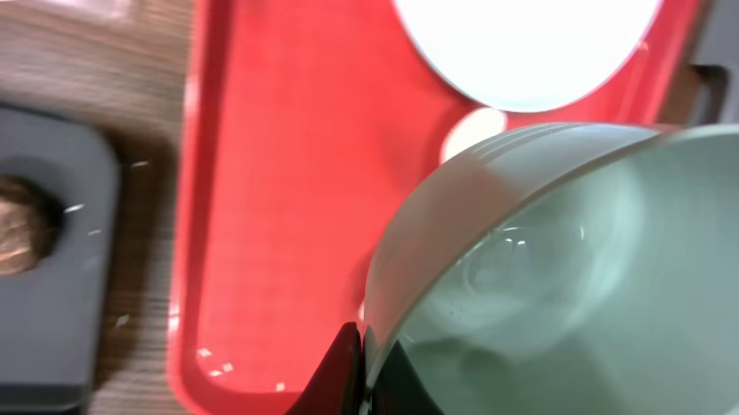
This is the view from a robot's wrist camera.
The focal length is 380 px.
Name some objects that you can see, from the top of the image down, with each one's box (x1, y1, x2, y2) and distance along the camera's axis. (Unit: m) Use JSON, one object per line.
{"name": "red tray", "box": [169, 0, 700, 414], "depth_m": 0.211}
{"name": "white plate", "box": [394, 0, 662, 112], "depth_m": 0.233}
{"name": "gray plastic object", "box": [0, 103, 119, 414], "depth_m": 0.199}

